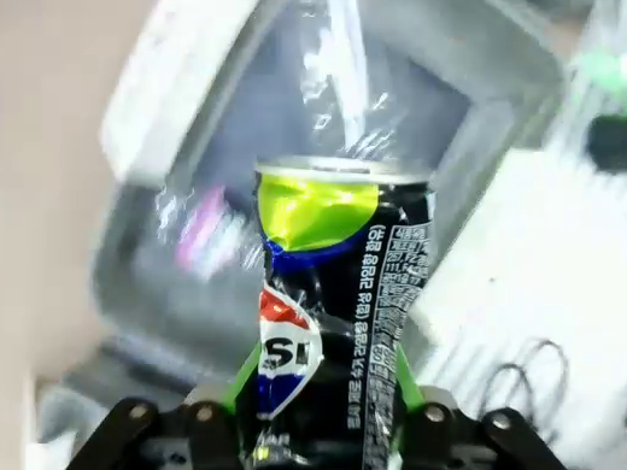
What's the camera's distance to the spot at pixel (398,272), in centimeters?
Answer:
10.9 centimeters from the camera.
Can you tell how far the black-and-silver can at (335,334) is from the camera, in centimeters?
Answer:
Roughly 10.9 centimeters from the viewpoint.
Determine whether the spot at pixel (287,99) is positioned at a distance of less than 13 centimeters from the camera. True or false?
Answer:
false
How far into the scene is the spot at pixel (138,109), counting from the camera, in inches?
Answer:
Depth: 8.7 inches.
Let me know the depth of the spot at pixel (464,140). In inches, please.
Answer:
12.5 inches, roughly.
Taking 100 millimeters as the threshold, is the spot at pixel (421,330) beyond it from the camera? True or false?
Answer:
true
